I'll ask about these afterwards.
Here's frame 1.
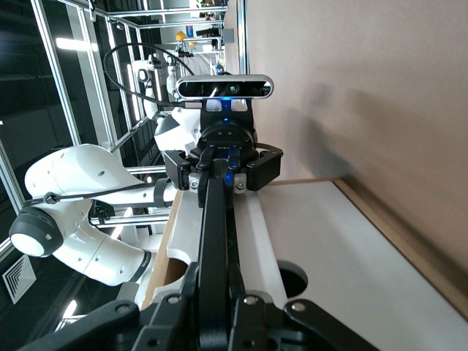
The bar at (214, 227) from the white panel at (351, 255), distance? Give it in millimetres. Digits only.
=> 116
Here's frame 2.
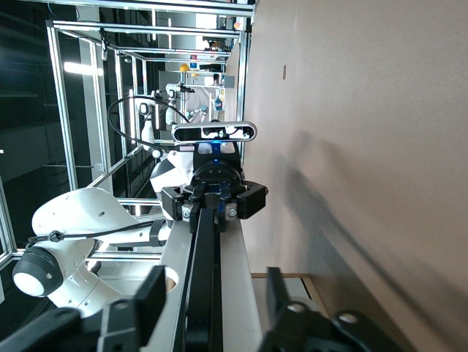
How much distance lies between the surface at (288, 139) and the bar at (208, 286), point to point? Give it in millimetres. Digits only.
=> 415
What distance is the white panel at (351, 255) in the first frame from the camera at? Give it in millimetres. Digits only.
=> 218
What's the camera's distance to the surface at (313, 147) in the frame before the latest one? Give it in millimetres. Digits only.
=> 458
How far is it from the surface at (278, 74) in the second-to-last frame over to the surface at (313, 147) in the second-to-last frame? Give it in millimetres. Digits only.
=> 287
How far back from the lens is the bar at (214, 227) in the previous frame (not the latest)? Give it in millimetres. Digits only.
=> 172
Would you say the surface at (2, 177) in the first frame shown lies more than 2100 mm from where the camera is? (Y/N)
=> N
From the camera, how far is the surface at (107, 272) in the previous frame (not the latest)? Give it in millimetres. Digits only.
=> 678
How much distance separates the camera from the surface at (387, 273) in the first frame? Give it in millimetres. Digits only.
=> 199
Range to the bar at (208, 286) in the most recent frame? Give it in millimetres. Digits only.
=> 185
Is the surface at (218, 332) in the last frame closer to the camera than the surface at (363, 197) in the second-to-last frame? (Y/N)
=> Y
